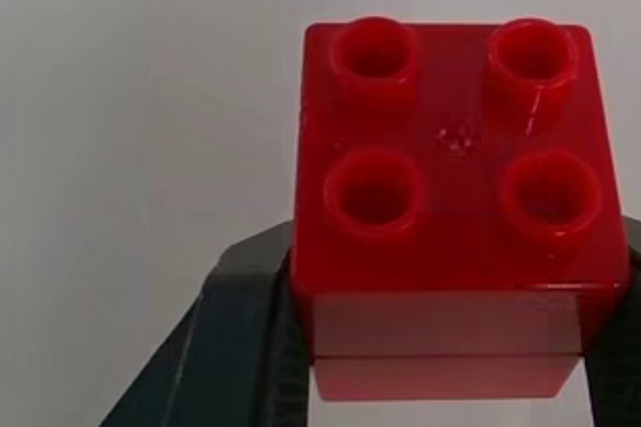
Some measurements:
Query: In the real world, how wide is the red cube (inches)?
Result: Roughly 1.2 in
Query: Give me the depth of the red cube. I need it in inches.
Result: Roughly 3.1 in
